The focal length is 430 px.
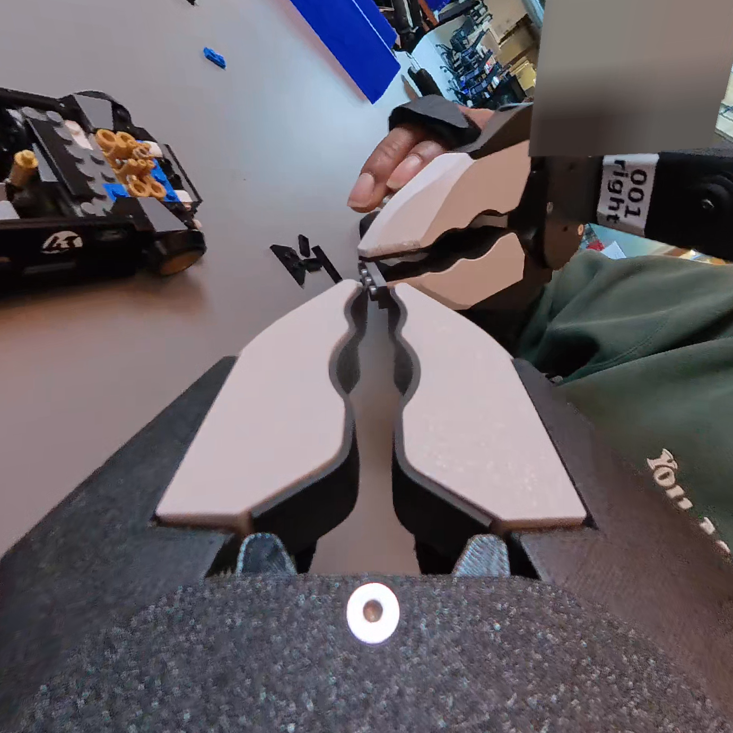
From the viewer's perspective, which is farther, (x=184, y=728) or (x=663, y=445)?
(x=663, y=445)

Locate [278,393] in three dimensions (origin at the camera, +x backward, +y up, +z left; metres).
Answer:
(-0.086, -0.004, 0.017)

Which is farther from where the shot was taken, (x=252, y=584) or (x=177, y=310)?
(x=177, y=310)

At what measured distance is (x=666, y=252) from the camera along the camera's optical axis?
149.66 inches

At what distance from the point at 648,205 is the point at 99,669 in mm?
240

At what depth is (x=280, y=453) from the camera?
75 millimetres

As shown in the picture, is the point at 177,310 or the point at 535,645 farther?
the point at 177,310

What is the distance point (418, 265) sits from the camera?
16.4 centimetres

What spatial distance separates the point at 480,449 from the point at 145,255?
16.5 centimetres

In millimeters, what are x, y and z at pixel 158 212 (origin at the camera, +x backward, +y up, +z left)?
(-171, 64, 85)

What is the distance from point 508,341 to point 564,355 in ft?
0.182

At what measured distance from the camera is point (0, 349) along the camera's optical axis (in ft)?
0.459

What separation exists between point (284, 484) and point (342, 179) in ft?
1.252

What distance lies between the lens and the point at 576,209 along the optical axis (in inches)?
8.23

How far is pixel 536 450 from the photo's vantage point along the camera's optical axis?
0.246 ft

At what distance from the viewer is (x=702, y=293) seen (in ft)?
1.143

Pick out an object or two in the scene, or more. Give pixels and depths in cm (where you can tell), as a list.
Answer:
- lego car [9, 189]: 14.7 cm
- small dark lego plate [372, 287]
- grey table [103, 387]: 15.9 cm

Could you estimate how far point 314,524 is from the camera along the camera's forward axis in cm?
7.5
